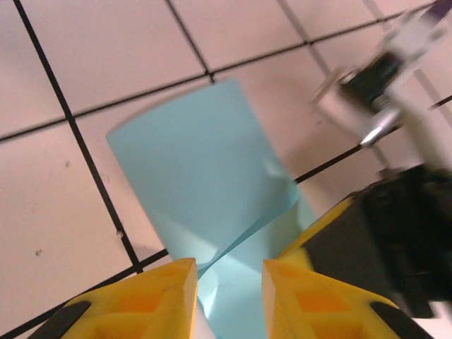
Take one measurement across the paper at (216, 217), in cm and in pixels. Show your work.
Actual size: about 9.6 cm
Edges: (166, 246), (289, 176)
Size in the image = sqrt((289 - 166)^2 + (246 - 176)^2) = 142 px
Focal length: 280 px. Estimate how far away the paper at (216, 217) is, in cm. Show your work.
Distance = focal length * actual size / size in the image = 280 * 9.6 / 142 = 18.9 cm
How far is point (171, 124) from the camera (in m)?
0.19
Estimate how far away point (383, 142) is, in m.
0.23
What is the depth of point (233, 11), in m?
0.23
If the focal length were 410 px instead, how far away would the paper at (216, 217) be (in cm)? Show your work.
Distance = focal length * actual size / size in the image = 410 * 9.6 / 142 = 27.7 cm
